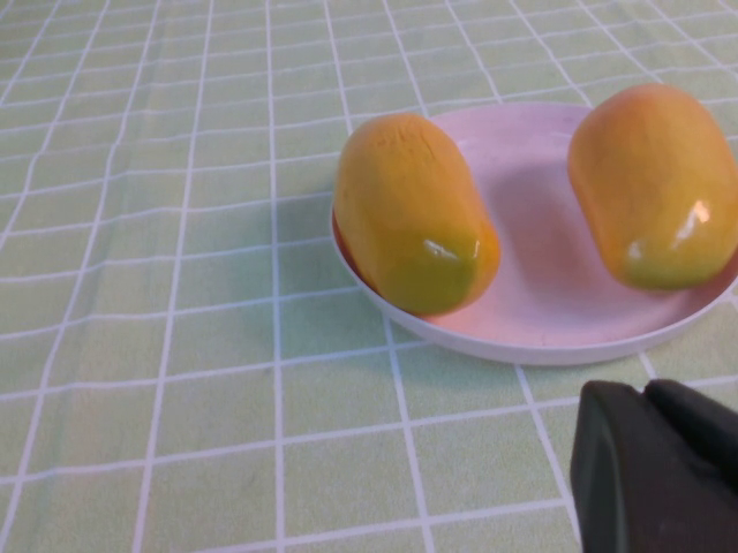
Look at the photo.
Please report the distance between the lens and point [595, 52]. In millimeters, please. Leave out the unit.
485
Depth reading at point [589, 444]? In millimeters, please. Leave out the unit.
98
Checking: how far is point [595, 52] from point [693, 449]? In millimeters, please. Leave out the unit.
453
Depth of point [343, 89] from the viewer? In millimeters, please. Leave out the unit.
478
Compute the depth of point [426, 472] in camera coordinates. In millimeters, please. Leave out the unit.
250
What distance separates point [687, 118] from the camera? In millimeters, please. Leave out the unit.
299
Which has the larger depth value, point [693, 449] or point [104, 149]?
point [104, 149]
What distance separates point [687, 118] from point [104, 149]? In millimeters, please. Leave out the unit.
336
